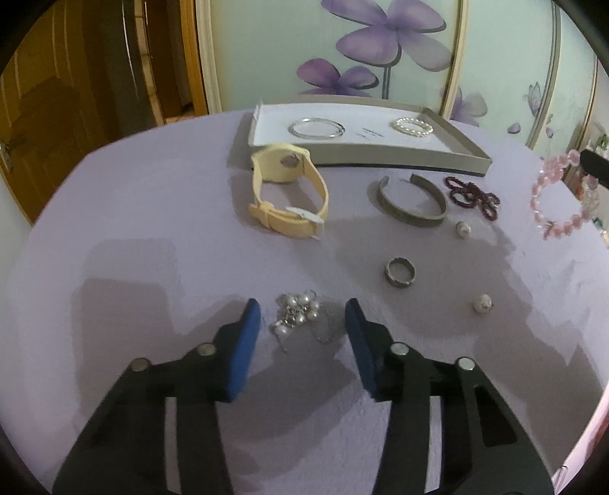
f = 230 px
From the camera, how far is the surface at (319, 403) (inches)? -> 3.8 in.
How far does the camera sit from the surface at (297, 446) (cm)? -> Around 8.1 cm.
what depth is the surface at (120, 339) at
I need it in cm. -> Its depth is about 10.8 cm.
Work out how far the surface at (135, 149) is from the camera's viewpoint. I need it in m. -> Somewhere near 0.281 m.
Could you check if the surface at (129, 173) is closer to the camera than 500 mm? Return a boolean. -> True
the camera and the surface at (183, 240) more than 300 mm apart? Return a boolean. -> False
